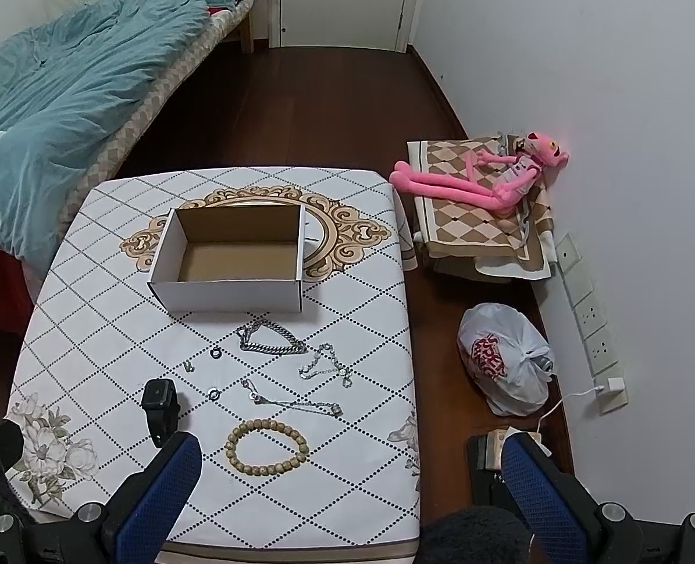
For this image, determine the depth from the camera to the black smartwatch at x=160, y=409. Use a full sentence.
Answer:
The distance from the camera to the black smartwatch at x=160, y=409 is 31.7 centimeters.
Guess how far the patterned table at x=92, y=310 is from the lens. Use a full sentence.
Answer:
The distance between the lens and the patterned table at x=92, y=310 is 42.1 centimeters.
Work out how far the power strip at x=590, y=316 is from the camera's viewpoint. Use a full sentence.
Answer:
The camera sees the power strip at x=590, y=316 at a depth of 70.1 centimeters.
